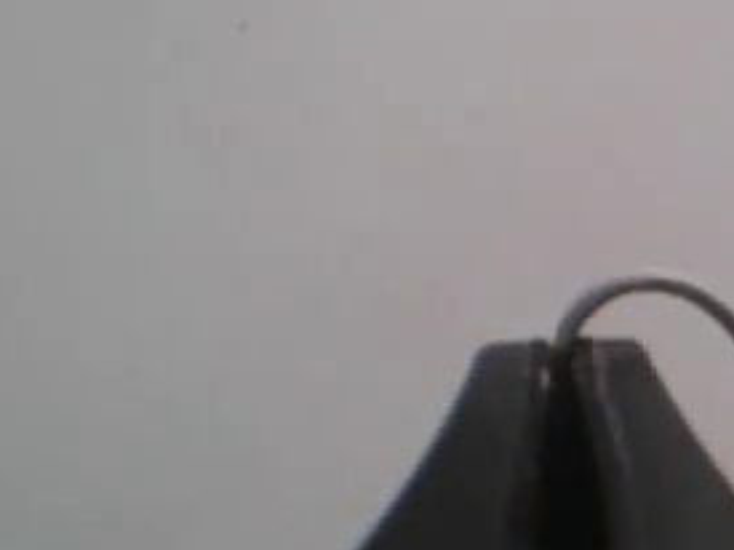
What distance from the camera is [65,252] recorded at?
0.576 metres

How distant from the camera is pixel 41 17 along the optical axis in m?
0.553

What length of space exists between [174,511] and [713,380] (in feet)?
1.228

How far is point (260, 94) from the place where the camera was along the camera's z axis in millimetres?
616

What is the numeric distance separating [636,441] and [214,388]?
53.7cm

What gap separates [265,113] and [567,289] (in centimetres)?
22.5

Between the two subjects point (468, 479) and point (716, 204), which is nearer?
point (468, 479)

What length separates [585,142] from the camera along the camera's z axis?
743 millimetres

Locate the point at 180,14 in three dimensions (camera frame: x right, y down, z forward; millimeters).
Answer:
(-82, -115, 587)

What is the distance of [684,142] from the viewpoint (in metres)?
0.793

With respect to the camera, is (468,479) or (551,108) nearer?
(468,479)

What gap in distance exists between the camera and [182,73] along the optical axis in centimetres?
59.2

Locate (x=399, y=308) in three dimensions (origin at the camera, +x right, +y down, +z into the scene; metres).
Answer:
(0.016, 0.017, 0.682)

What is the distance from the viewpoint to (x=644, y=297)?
31.20 inches

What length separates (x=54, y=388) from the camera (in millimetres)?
584

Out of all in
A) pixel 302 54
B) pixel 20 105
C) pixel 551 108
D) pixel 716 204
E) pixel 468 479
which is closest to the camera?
pixel 468 479

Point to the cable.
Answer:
(652, 284)
